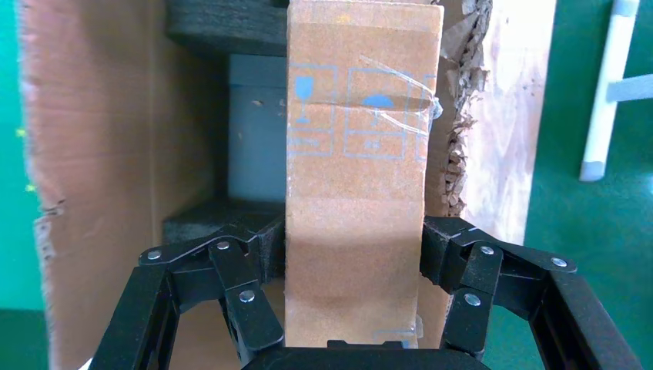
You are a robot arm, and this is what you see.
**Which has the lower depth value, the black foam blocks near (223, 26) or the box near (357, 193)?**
The box

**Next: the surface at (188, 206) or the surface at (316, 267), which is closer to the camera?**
The surface at (316, 267)

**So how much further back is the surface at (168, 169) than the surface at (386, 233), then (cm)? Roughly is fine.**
Approximately 26cm

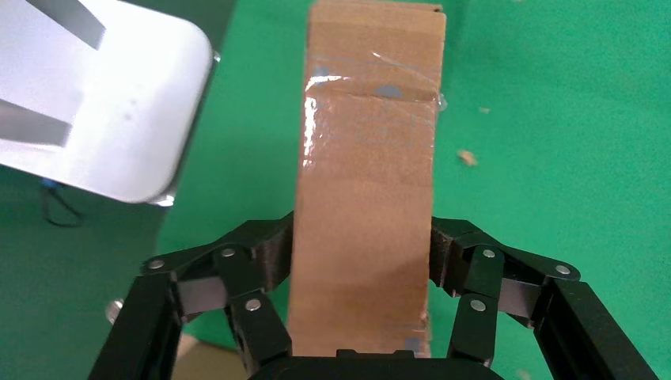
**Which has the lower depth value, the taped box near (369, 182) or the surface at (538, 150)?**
The taped box near (369, 182)

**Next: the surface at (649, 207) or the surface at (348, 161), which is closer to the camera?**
The surface at (348, 161)

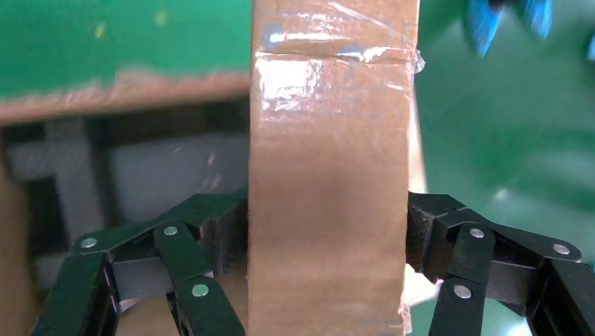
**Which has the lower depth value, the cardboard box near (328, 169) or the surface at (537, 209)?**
The cardboard box near (328, 169)

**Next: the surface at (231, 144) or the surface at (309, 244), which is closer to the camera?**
The surface at (309, 244)

